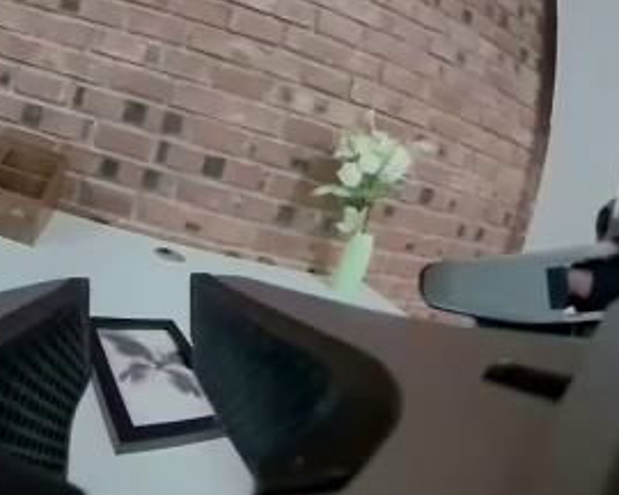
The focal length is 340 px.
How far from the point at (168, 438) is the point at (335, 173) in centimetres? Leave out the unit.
62.0
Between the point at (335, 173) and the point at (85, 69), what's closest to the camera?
point at (85, 69)
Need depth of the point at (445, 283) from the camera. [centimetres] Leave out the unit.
22.0
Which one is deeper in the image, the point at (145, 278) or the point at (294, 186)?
point at (294, 186)
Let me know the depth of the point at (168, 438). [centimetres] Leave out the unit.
25.0
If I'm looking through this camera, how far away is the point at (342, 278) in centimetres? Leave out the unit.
74.8
